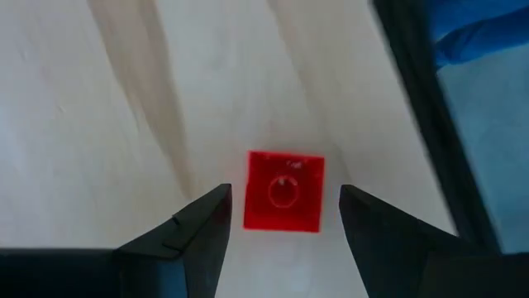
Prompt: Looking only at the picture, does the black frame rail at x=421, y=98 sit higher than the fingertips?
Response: Yes.

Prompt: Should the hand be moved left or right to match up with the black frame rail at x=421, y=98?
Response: To center on the black frame rail at x=421, y=98, the arm must translate right.

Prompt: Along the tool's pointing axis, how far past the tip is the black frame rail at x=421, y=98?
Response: The axial distance from the jaws to the black frame rail at x=421, y=98 is 49 mm.

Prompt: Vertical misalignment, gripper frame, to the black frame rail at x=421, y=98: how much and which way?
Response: In the gripper's frame, the black frame rail at x=421, y=98 sits relative to its pointing line, up or down, at 33 mm up.

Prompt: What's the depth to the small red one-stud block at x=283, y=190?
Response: The camera sees the small red one-stud block at x=283, y=190 at a depth of 112 mm.

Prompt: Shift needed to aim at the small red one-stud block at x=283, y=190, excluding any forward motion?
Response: The in-plane displacement between the gripper axis and the small red one-stud block at x=283, y=190 amounts to 3 mm left and 1 mm up.

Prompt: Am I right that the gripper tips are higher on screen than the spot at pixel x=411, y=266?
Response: Yes.

